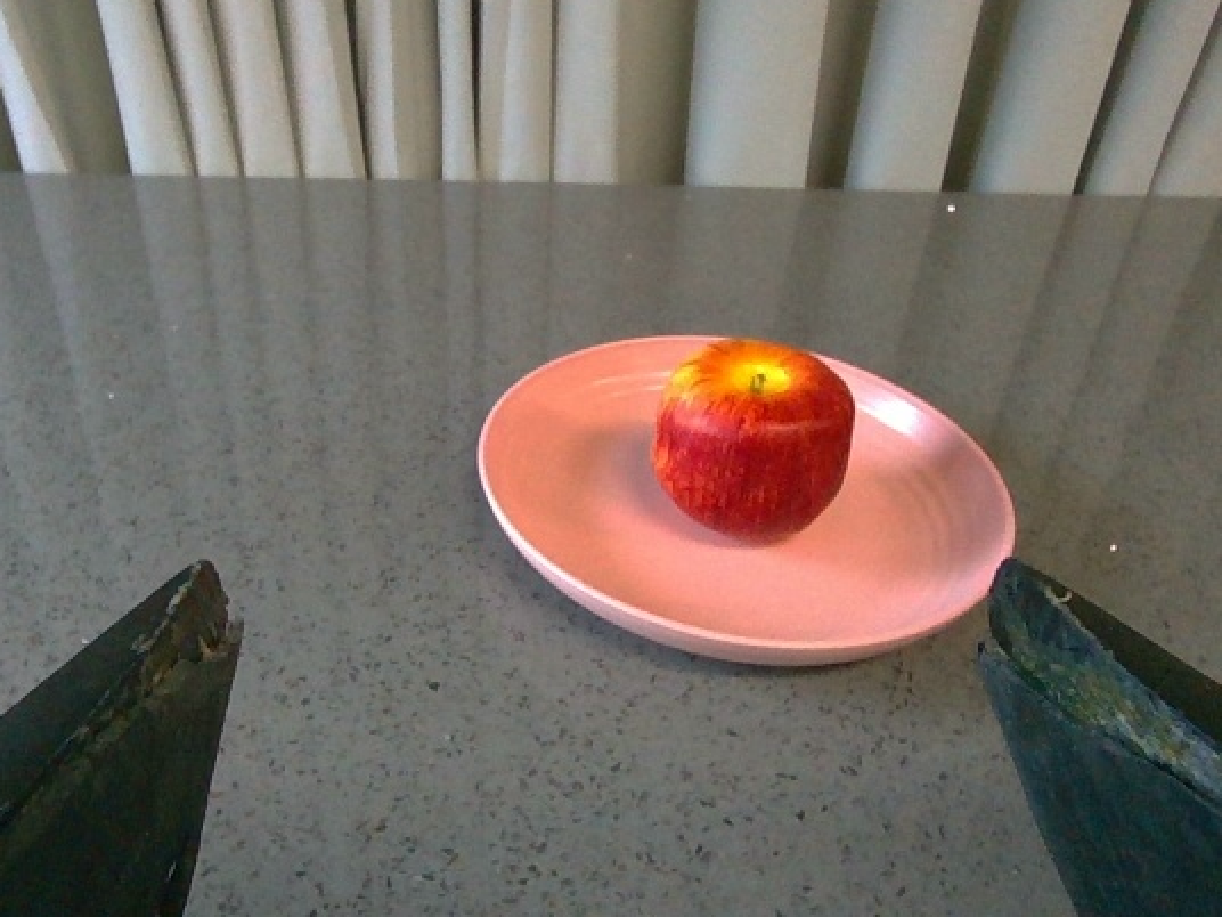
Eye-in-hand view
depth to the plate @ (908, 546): 33.5 centimeters
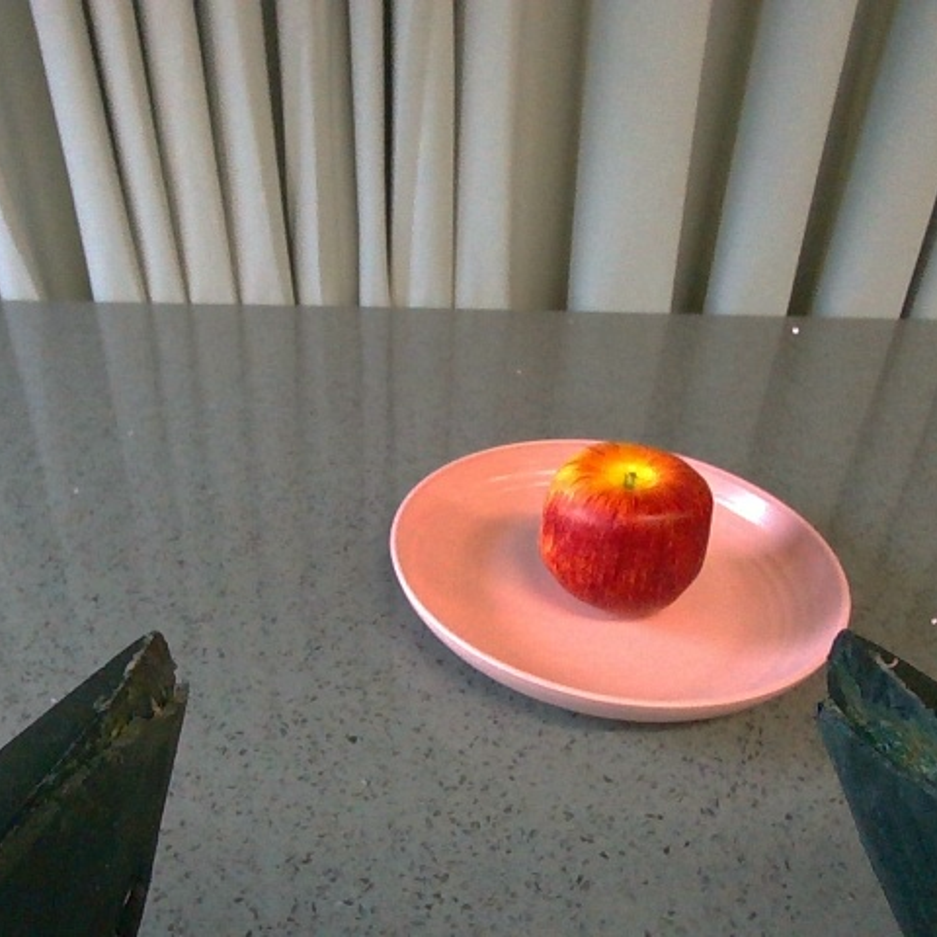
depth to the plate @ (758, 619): 33.4 centimeters
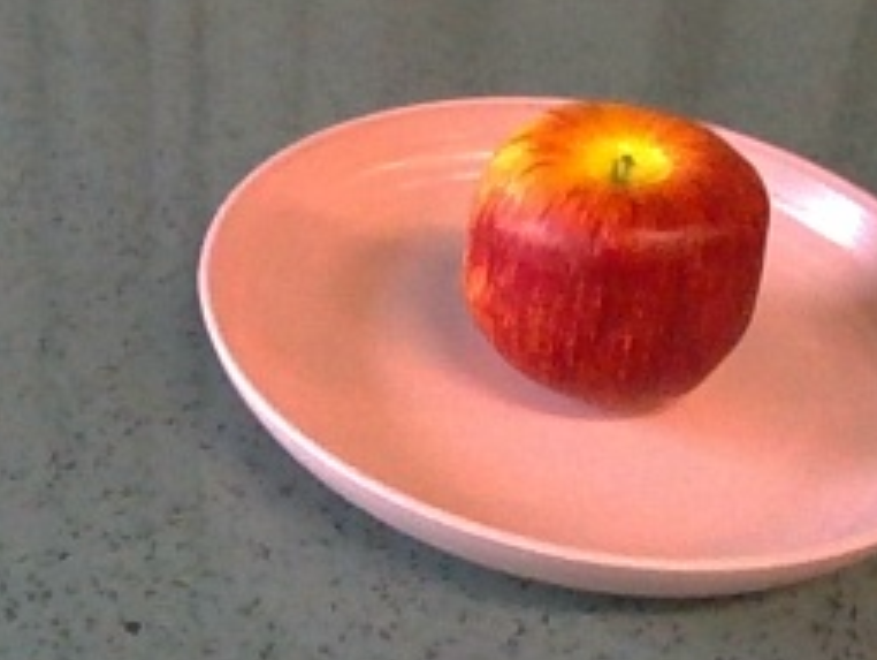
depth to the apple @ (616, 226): 30.3 centimeters
